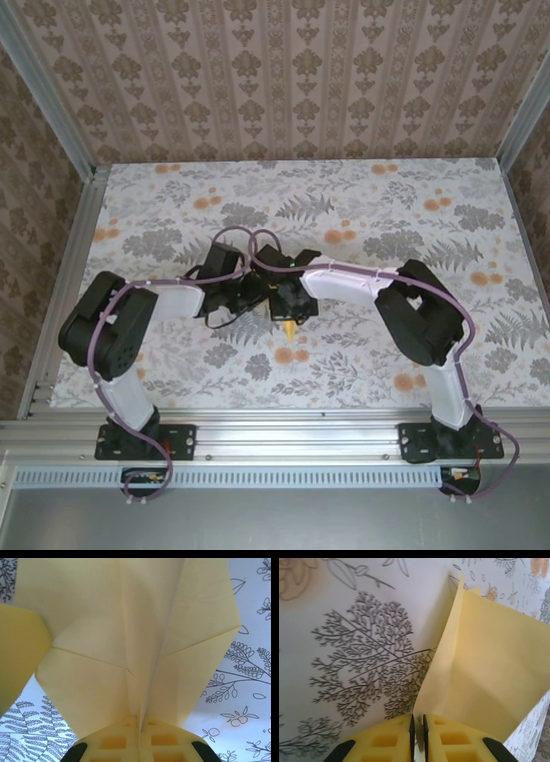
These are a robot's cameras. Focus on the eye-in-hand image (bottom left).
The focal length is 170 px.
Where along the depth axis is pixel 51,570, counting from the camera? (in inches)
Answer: 3.0 inches.
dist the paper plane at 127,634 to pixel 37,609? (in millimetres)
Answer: 46 millimetres.
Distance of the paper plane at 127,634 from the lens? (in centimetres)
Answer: 8.3 centimetres.
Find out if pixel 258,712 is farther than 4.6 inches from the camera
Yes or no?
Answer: No.
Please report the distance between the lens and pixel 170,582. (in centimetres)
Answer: 7.5 centimetres.
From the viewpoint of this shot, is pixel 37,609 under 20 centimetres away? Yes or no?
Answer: Yes.
